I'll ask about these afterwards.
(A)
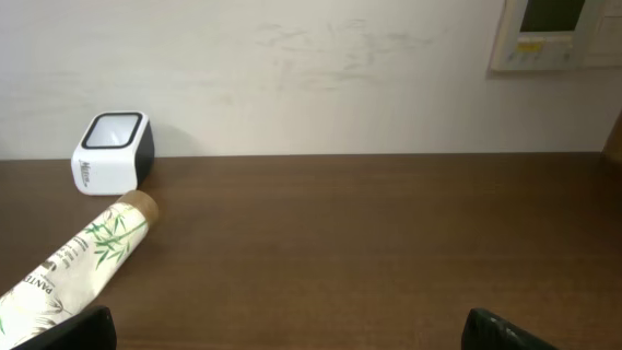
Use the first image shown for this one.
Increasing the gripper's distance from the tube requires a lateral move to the right.
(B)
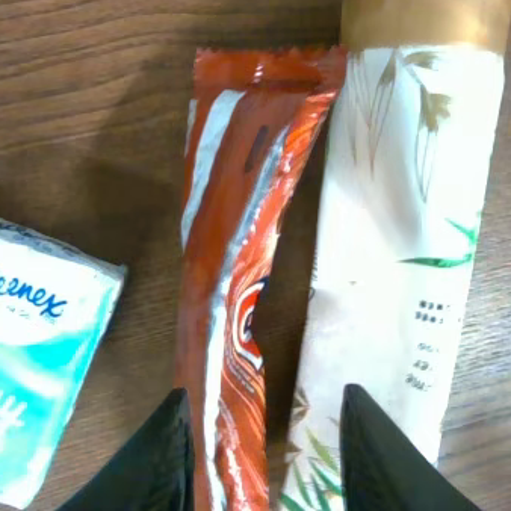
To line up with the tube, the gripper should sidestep right.
